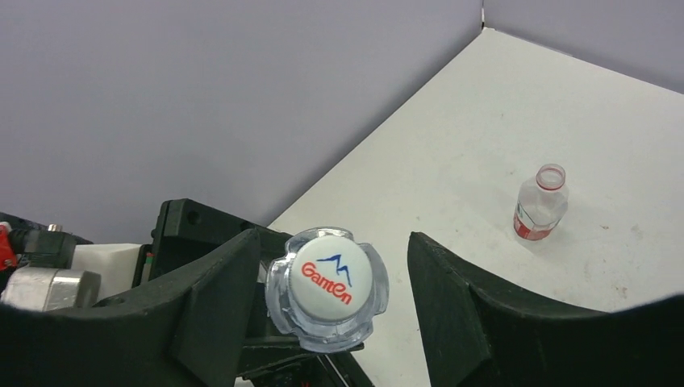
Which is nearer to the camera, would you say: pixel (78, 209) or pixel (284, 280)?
Pixel (284, 280)
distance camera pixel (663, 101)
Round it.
Roughly 59 cm
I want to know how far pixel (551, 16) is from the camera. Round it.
Roughly 68 cm
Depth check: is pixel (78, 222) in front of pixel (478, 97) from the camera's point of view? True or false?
True
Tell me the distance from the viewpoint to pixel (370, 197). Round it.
Roughly 70 cm
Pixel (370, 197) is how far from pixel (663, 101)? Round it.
Roughly 53 cm
